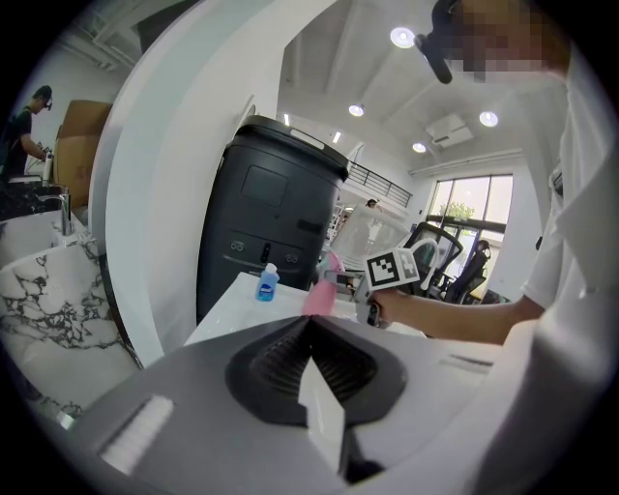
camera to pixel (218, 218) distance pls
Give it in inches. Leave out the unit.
19.3

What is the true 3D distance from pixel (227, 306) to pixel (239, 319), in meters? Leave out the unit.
0.044

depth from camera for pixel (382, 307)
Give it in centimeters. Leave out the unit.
25.7

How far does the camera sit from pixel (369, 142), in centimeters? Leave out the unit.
495.5

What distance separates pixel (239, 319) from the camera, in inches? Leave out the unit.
11.4

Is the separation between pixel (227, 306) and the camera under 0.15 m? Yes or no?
No

